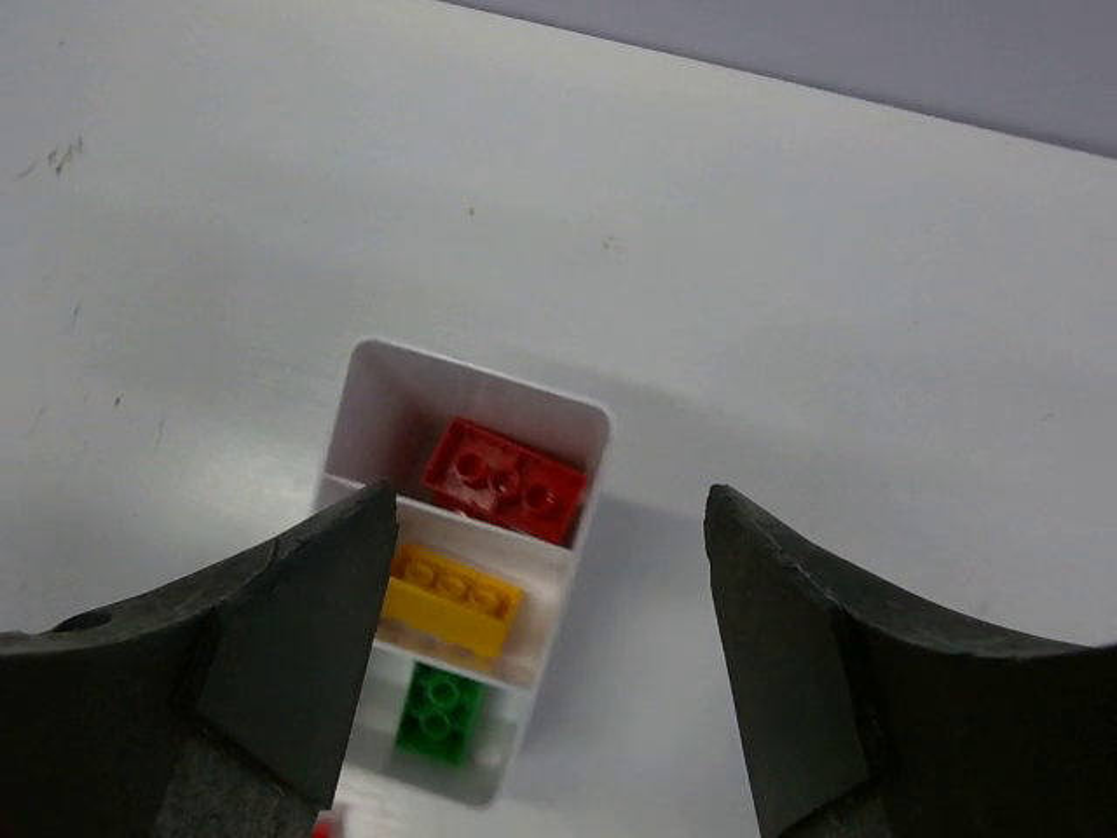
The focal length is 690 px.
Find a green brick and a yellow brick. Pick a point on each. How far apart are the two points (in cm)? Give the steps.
Green brick: pixel (444, 702), depth ≈ 29.5 cm
Yellow brick: pixel (447, 601), depth ≈ 29.3 cm
Gap in the image plane ≈ 4.5 cm
Depth gap = 29.5 − 29.3 = 0.2 cm
Distance = √(gap in the image plane² + depth gap²) = √(4.5² + 0.2²) = 4.5 cm
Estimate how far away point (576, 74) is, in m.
0.43
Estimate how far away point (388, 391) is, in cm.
26.7
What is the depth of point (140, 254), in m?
0.39
